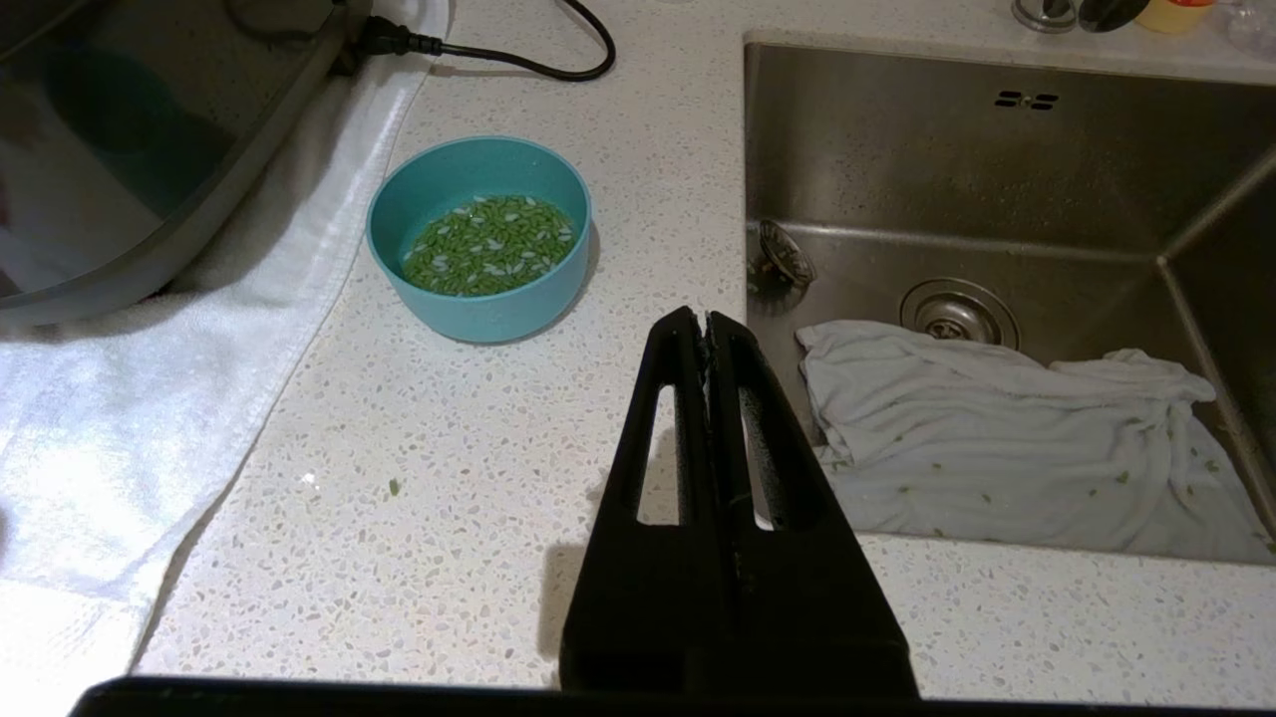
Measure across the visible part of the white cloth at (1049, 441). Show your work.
True span ≈ 36.6 cm
Endpoints: (816, 422), (1227, 456)
Span in the image = √((1227 − 816)² + (456 − 422)²) = 412 px
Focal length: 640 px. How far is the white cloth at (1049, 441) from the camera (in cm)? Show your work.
Depth = focal length × true span / span in the image = 640 × 36.6 / 412 = 56.9 cm
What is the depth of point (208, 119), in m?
0.294
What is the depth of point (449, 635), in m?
0.279
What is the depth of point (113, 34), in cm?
24.3
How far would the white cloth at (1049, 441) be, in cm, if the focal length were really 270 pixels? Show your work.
Depth = focal length × true span / span in the image = 270 × 36.6 / 412 = 24.0 cm
